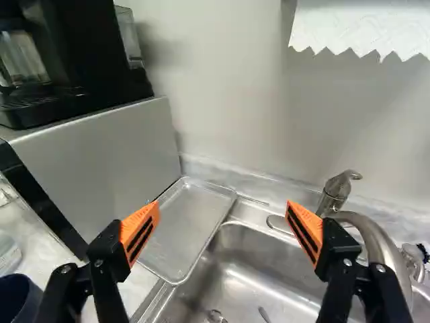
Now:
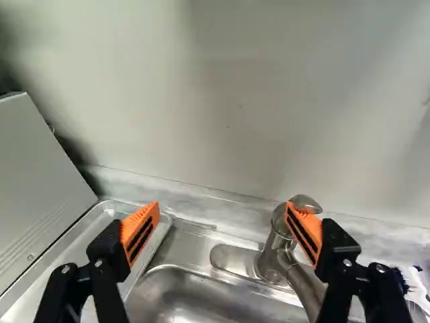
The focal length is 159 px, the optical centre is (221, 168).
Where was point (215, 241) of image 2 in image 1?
[269, 213]
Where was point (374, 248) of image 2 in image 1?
[401, 230]
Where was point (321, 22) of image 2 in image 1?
[366, 68]
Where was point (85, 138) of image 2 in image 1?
[182, 131]
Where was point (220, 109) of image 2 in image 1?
[290, 115]
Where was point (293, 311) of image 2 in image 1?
hidden
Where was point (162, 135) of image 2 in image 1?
[243, 131]
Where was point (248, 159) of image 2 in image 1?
[304, 151]
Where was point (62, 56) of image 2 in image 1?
[190, 77]
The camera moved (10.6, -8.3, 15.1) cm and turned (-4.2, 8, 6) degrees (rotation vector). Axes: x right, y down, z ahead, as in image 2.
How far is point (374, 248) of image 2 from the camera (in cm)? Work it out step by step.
Match in image 1: (401, 230)
Lens distortion: too large to triangulate
Estimated depth ≈ 31.6 cm
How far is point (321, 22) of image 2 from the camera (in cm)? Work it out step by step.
Match in image 1: (366, 68)
Lens distortion: too large to triangulate
Estimated depth ≈ 17.2 cm
